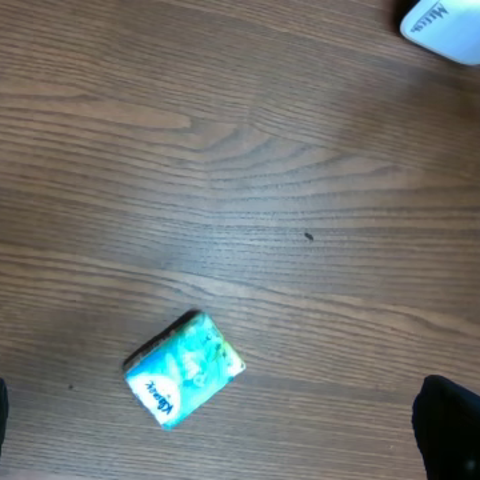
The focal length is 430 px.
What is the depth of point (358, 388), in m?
0.361
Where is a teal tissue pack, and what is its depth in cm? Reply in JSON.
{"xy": [184, 368], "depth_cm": 31.0}
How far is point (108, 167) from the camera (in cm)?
33.1
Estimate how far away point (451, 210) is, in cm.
38.0
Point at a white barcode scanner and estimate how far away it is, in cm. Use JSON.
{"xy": [466, 28], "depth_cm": 34.3}
